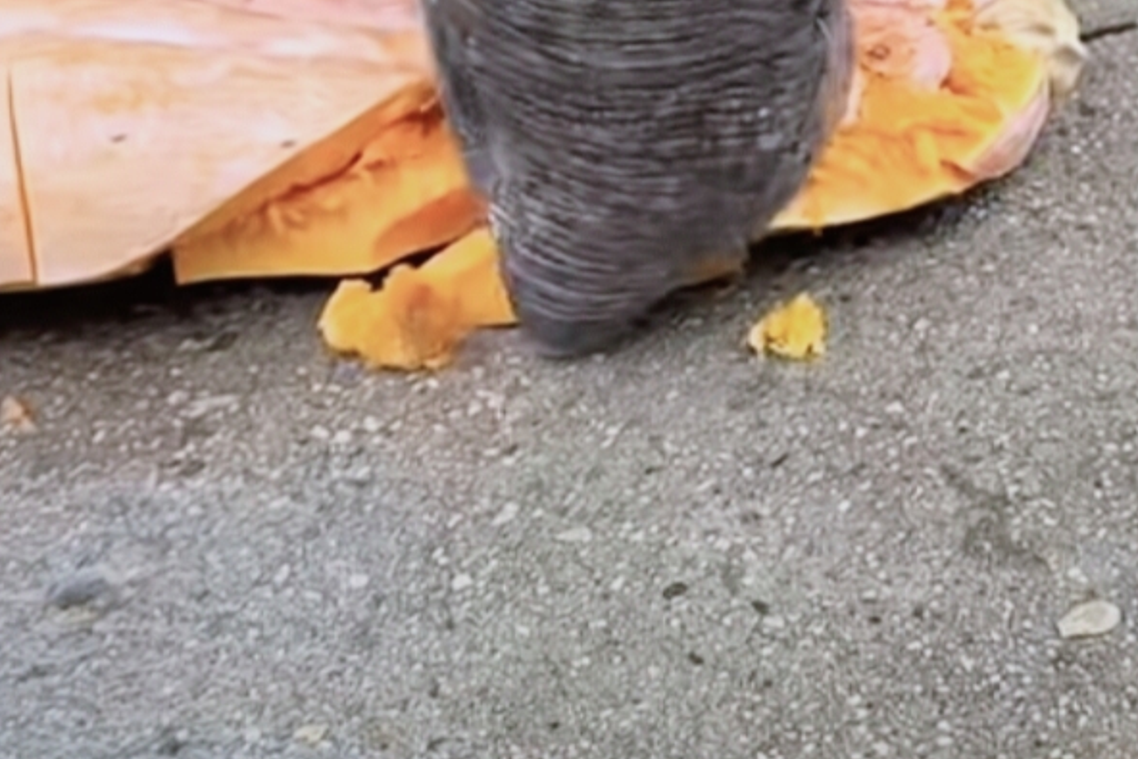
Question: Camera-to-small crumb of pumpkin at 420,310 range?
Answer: about 1.5 m

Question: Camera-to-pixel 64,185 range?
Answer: about 1.5 m

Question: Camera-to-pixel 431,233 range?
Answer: about 1.5 m

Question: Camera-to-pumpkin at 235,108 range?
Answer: about 1.5 m

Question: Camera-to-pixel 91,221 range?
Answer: about 1.5 m

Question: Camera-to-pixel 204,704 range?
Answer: about 1.4 m

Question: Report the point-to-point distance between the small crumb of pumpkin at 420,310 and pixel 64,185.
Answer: about 0.1 m

